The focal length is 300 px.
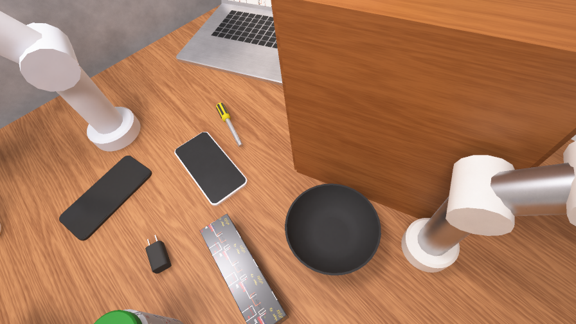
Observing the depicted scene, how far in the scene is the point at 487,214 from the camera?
0.887 ft

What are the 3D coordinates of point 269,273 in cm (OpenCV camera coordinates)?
(-2.8, 16.9, 45.7)

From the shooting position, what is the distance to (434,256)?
1.365 ft

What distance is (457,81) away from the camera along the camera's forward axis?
0.26 metres

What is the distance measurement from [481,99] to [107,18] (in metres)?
0.80

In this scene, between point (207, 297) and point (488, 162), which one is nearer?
point (488, 162)

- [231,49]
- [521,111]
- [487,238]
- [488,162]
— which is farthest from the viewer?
[231,49]

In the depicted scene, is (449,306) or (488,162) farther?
(449,306)

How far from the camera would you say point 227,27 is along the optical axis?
2.547 feet

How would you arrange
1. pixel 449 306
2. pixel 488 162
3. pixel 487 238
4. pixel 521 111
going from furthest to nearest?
pixel 487 238 → pixel 449 306 → pixel 488 162 → pixel 521 111

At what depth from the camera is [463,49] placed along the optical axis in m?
0.24

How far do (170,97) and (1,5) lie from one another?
34.1 cm

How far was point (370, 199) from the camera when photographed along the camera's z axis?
50.3 cm

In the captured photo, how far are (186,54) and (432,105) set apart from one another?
0.62 meters

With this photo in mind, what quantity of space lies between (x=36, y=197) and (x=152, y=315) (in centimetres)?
39.9

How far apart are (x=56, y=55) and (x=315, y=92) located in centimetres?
38.6

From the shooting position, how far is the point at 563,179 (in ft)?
0.78

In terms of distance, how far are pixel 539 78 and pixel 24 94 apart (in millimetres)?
927

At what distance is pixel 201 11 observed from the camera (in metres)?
0.87

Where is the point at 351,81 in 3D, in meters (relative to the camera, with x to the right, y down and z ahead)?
(0.067, -0.083, 0.315)

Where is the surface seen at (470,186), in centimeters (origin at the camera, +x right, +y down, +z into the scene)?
(17.2, 2.3, 28.4)

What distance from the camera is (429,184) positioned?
396 millimetres
